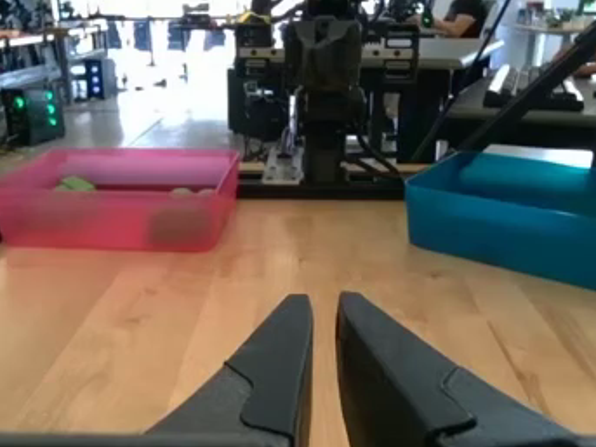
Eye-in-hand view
What depth would a depth sensor at the camera report for point 56,40? A rough figure will do. Tell me briefly. Answer: 451 centimeters.
What depth would a depth sensor at the camera report for point 379,402? A rough figure will do. Tell me briefly. Answer: 8 centimeters.
What depth would a depth sensor at the camera report for point 134,305? A rough figure will do. Tell me briefly. Answer: 48 centimeters.
What depth would a depth sensor at the camera report for point 480,159? A rough figure will do. Tell me briefly. Answer: 72 centimeters.
